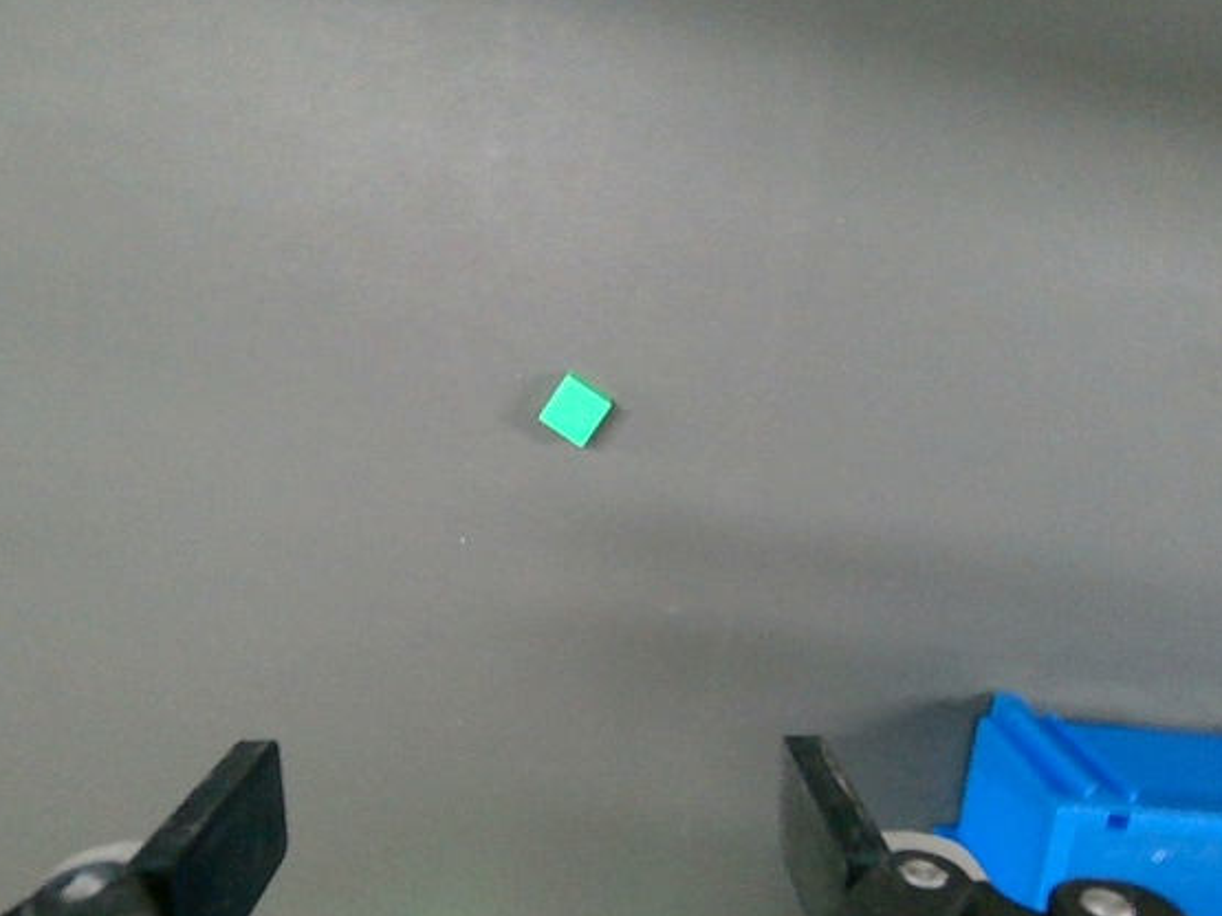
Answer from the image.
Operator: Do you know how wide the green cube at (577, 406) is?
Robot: I'd put it at 3.6 centimetres.
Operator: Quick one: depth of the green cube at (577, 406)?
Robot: Its depth is about 57.8 centimetres.
